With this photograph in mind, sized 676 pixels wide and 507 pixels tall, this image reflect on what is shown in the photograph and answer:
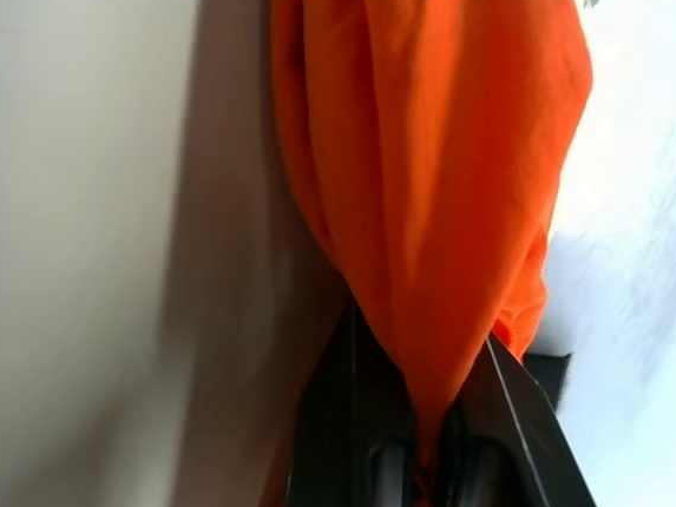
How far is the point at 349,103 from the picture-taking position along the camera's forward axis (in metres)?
0.065

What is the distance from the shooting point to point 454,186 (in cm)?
6.1

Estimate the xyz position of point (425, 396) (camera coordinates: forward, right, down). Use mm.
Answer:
(62, 12, 19)

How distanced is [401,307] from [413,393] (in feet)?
0.038

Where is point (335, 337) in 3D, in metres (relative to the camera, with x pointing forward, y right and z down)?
(0.067, 0.000, 0.012)

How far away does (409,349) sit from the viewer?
0.203 ft

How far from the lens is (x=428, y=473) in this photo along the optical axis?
0.064m

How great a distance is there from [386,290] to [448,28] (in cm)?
3.7

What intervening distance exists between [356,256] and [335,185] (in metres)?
0.011

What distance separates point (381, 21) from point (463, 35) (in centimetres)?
1.2

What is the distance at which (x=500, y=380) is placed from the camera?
61 millimetres

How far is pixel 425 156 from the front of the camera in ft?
0.198

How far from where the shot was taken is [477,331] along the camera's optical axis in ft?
0.202

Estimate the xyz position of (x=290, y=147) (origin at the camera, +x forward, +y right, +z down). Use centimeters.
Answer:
(7.4, -0.7, -1.7)

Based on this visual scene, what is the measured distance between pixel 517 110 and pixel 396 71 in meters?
0.017

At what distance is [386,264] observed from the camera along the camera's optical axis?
0.064 m

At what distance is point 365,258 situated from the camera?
6.5 cm

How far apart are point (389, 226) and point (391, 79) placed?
19 millimetres
